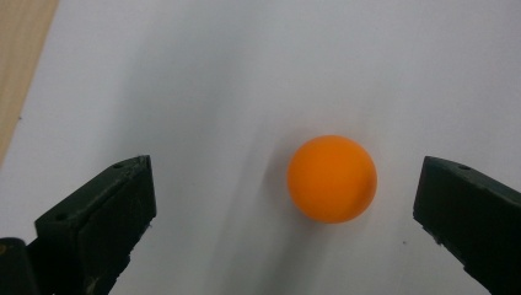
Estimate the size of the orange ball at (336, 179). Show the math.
Actual span: about 3.9 cm
Edges: (286, 179), (376, 179)
Span in the image = 376 - 286 = 90 px
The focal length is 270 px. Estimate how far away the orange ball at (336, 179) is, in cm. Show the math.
Distance from the camera = focal length * actual span / span in the image = 270 * 3.9 / 90 = 11.7 cm
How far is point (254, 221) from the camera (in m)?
0.151
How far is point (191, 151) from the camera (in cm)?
15.9
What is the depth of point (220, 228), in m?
0.154
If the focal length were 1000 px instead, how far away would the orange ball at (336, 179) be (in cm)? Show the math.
Distance from the camera = focal length * actual span / span in the image = 1000 * 3.9 / 90 = 43.3 cm
